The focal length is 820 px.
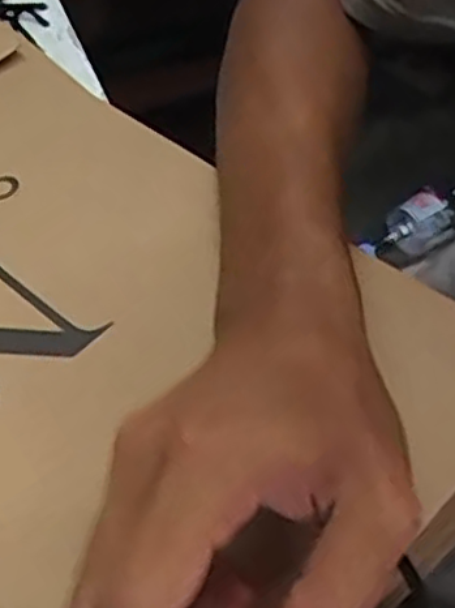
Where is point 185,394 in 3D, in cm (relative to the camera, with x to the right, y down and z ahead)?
(-1.3, 2.7, 24.7)

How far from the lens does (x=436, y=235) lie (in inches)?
54.00

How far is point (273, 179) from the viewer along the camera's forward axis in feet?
1.038

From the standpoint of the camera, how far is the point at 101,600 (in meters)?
0.216

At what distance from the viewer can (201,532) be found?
0.213 meters

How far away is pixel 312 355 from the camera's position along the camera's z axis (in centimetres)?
25.5

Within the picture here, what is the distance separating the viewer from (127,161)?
17.10 inches

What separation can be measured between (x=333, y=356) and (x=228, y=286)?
67mm

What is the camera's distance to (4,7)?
26.26 inches

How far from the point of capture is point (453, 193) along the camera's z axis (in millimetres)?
1405

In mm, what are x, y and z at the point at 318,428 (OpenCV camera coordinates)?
(25, 34, 230)

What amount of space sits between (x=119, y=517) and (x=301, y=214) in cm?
12.8

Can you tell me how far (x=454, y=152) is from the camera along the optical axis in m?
1.438

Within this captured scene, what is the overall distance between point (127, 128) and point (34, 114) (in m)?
0.066

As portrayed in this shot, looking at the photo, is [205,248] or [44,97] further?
[44,97]

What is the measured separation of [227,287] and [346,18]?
0.168 metres

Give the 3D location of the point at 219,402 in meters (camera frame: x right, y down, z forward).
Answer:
(-0.002, 0.028, 0.236)

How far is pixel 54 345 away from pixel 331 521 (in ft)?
0.561

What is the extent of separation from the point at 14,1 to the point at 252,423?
56.9 cm
